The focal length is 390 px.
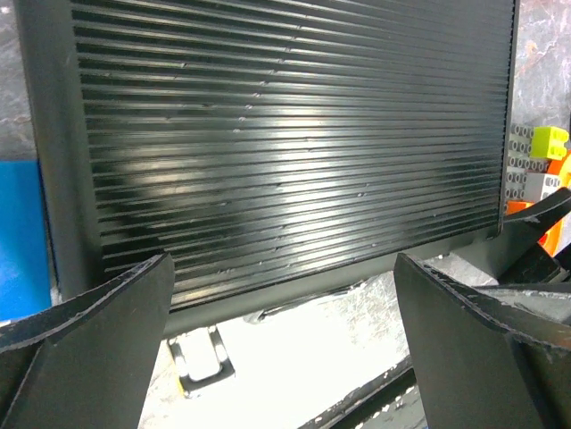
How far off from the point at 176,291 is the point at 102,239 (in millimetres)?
36

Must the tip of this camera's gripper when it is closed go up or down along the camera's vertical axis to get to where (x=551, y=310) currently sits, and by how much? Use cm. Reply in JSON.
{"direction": "down", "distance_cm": 4.4}

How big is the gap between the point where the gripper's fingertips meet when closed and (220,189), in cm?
4.2

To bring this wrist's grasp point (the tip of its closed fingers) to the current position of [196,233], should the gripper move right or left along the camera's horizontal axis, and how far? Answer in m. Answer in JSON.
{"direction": "left", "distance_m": 0.035}

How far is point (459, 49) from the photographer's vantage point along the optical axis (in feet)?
0.78

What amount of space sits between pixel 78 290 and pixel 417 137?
19.1 centimetres

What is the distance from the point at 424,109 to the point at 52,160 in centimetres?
19.2

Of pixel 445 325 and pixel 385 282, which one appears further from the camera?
pixel 385 282

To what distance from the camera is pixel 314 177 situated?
0.620 ft

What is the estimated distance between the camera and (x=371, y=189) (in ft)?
0.69

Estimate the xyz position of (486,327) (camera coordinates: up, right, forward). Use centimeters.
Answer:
(-2.4, 4.2, 8.1)

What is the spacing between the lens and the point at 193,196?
0.16 meters

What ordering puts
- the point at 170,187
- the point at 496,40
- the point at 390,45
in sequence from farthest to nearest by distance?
the point at 496,40
the point at 390,45
the point at 170,187

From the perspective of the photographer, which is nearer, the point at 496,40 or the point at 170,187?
the point at 170,187

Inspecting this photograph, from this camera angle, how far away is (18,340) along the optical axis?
7.1cm

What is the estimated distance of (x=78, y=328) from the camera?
81mm

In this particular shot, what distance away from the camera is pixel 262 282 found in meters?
0.18

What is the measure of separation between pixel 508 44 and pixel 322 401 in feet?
0.98

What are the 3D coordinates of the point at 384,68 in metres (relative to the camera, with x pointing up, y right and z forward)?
(0.078, 0.053, 0.206)

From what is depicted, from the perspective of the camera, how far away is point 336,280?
0.673 ft

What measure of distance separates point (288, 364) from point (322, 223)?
13.6cm

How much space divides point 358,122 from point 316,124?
0.089 feet

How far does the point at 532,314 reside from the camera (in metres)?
0.09

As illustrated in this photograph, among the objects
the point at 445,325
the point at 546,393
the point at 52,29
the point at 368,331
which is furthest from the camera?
the point at 368,331

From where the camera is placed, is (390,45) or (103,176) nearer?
(103,176)

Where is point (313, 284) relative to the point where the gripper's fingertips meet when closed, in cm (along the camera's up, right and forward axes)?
(-1.7, 1.5, 4.7)

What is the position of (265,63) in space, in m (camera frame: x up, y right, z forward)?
(0.065, -0.009, 0.167)
